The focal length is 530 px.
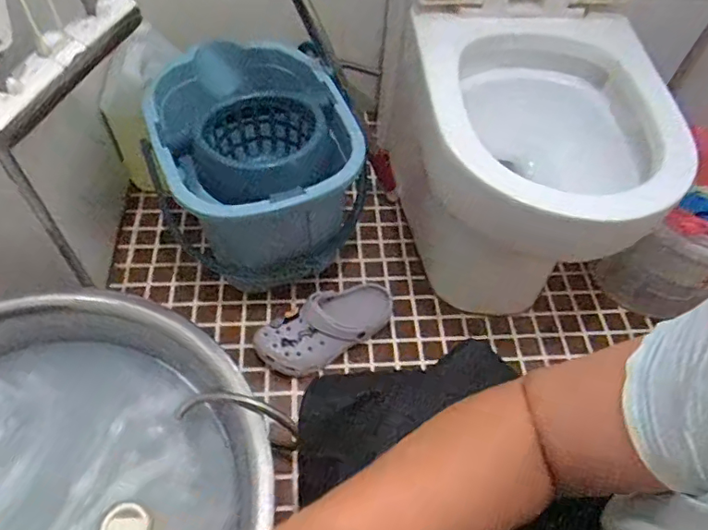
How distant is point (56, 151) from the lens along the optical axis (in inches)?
37.22

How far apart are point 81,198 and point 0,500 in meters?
0.537

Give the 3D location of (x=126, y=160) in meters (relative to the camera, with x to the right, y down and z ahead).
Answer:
(-0.432, -0.199, 1.005)

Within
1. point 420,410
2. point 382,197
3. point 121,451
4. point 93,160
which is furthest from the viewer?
point 382,197

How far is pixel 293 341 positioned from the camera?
2.810 feet

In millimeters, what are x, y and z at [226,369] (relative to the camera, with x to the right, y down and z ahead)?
(-174, 143, 724)

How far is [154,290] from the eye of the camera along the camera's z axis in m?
0.971

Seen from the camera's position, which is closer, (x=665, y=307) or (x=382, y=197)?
(x=665, y=307)

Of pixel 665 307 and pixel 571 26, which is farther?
pixel 665 307

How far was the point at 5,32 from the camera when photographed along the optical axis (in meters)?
0.551

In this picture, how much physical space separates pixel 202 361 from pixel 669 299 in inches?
31.42

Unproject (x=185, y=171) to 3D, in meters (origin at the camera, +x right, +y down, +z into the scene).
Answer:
(-0.246, -0.137, 0.772)

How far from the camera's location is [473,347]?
3.041 feet

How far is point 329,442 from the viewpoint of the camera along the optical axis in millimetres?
846

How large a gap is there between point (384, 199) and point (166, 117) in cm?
46.0

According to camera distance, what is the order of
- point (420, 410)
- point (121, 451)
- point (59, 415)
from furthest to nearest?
point (420, 410)
point (59, 415)
point (121, 451)

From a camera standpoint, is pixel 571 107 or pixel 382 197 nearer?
pixel 571 107

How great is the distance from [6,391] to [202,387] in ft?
0.895

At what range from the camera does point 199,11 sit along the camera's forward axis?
106.4 centimetres

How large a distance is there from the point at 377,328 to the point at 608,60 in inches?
23.16

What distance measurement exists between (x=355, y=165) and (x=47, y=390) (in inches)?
21.94

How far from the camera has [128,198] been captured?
1.042m

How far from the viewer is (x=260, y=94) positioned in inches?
31.67
